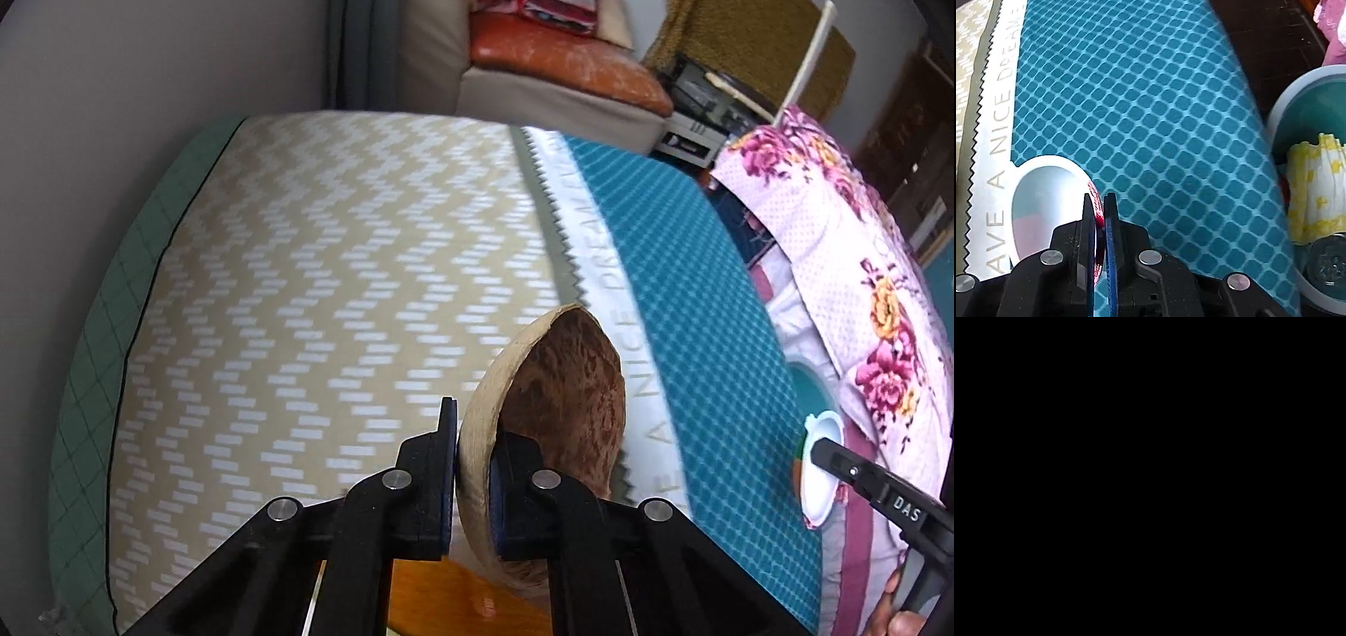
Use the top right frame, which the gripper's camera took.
60 cm — is the yellow-white wrapper at <1324, 189> closer than that to the camera? Answer: yep
Could you check if the surface at <1147, 27> is closer to the camera than 15 cm? Answer: nope
If you measured straight from the white paper cup at <1044, 198> to the yellow-white wrapper at <1324, 189> with a ruler, what would you get (cm)? Round it. Answer: It comes to 29 cm.
Depth reading at the white paper cup at <1044, 198> (cm)? Round it. Answer: I'd estimate 12 cm.
Let me check the distance from the surface at <1308, 214> to the surface at <1184, 150>. I need it in cm. Round it. Answer: About 19 cm apart.
the surface at <1187, 76> vs the surface at <1308, 214>, which is further away Answer: The surface at <1308, 214> is farther.
What's the distance from my viewpoint to the surface at <1082, 129> (cm)? Round it. Answer: About 20 cm.
Which one is less deep in the scene, the surface at <978, 234> or the surface at <1245, 15>? Answer: The surface at <978, 234>, it seems.
